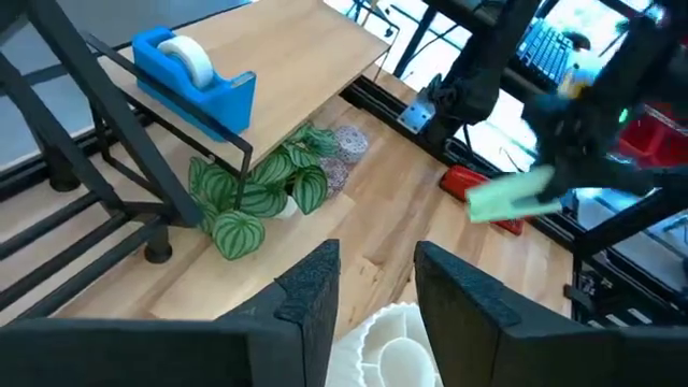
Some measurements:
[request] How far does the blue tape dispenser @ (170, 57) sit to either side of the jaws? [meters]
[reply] left: 0.170
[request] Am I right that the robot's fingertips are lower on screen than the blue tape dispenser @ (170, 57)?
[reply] yes
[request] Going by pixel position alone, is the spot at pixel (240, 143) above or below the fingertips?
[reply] above
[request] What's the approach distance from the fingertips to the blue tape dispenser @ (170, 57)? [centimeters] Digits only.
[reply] 23.8
